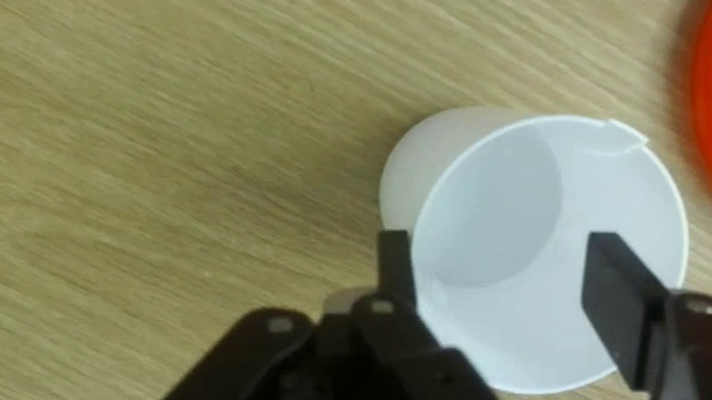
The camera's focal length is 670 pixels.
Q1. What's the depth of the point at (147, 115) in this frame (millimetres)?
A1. 239

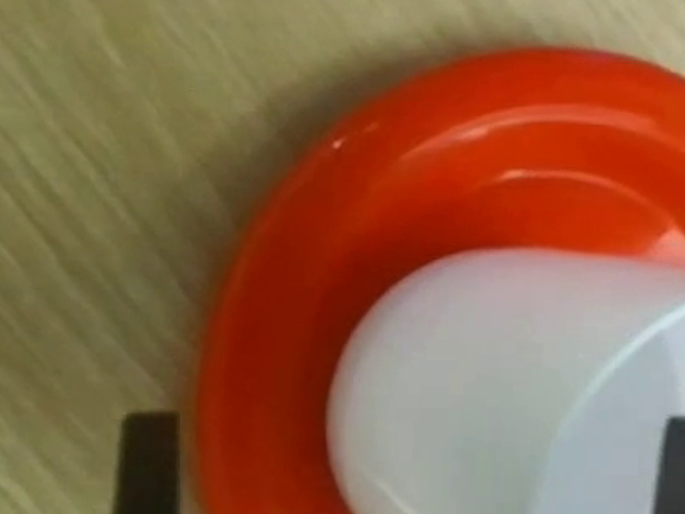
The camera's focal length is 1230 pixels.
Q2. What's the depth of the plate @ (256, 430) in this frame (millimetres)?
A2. 217

